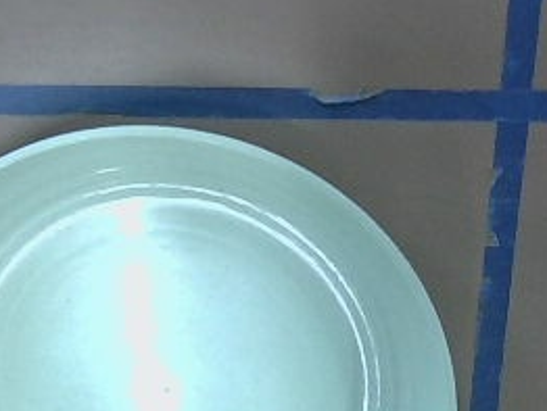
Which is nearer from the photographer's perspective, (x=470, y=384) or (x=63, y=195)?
(x=63, y=195)

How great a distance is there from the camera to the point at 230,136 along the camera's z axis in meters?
0.291

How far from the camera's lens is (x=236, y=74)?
0.309 metres

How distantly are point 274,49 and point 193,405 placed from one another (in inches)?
4.92

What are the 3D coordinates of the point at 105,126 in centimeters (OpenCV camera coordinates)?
(-5.4, -2.5, 31.6)

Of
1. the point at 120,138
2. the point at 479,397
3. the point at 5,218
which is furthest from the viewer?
the point at 479,397

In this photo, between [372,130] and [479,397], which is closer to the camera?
[372,130]

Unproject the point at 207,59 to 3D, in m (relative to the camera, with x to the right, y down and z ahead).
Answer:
(-0.020, -0.045, 0.308)

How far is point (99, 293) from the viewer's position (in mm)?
326

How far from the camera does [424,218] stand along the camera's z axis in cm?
31.8

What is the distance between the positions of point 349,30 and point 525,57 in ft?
0.177

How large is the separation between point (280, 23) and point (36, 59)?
77mm

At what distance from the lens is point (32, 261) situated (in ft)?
1.062

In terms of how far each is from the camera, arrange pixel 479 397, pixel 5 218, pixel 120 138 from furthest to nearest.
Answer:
1. pixel 479 397
2. pixel 5 218
3. pixel 120 138

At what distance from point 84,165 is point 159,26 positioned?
4.9 centimetres

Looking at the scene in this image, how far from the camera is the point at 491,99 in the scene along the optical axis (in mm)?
306

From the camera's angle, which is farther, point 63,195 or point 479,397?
point 479,397

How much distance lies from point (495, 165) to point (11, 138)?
15.5cm

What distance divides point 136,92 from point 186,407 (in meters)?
0.110

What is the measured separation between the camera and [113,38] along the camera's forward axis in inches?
12.12

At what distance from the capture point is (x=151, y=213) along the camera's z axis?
1.037 ft

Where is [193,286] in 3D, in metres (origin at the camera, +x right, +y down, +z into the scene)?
(-0.027, 0.027, 0.324)

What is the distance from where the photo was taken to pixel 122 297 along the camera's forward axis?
0.327 meters
